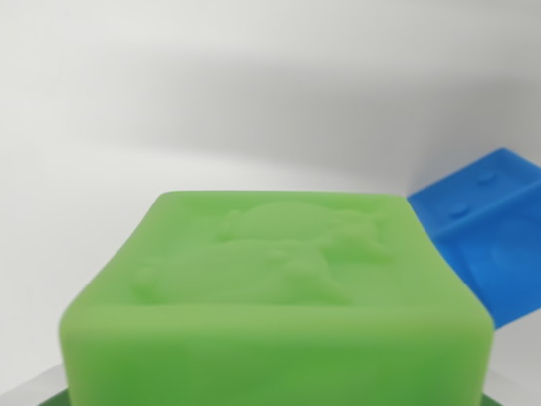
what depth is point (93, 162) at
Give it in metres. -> about 0.254 metres
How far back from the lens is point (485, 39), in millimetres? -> about 229 millimetres
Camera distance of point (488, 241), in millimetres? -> about 207 millimetres
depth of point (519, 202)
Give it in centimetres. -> about 20.0 centimetres
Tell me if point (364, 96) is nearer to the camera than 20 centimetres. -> no
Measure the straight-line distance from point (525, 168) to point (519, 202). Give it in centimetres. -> about 2.2 centimetres
